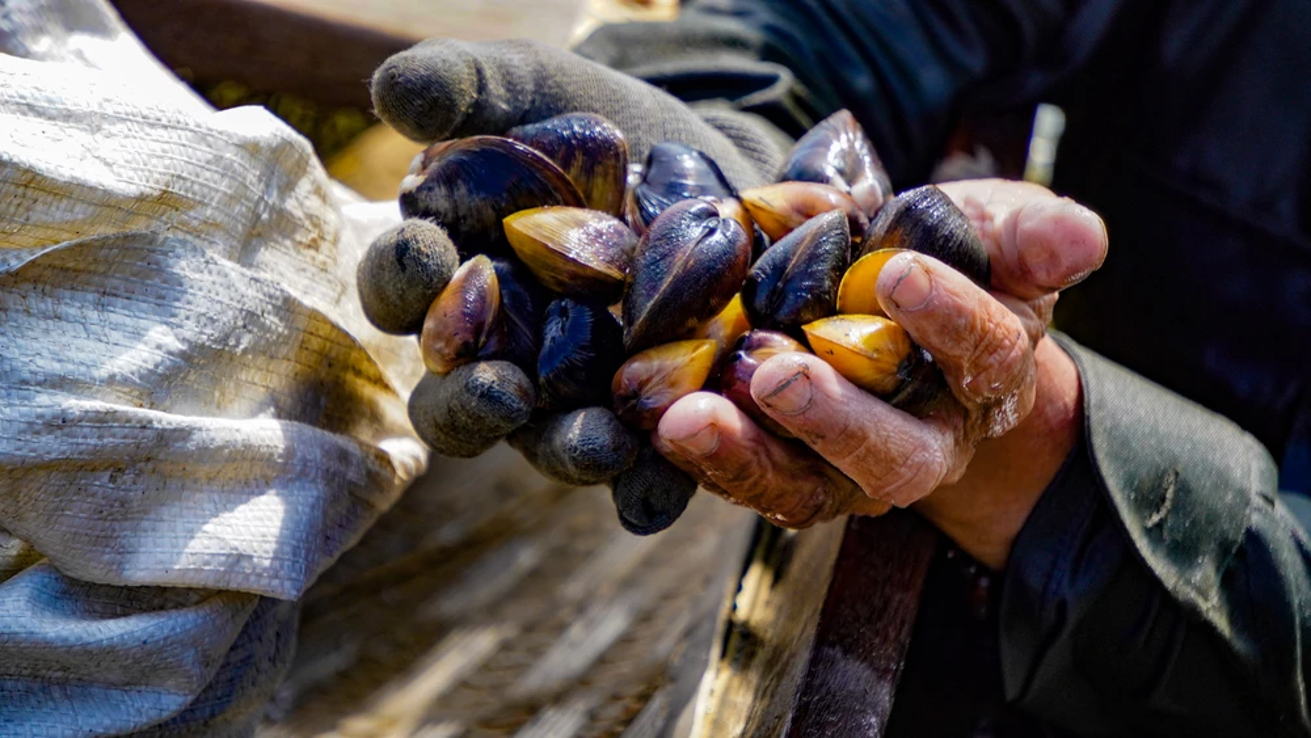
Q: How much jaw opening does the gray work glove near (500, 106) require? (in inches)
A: 4.4
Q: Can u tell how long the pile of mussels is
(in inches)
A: 5.9
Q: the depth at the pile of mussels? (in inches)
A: 11.6
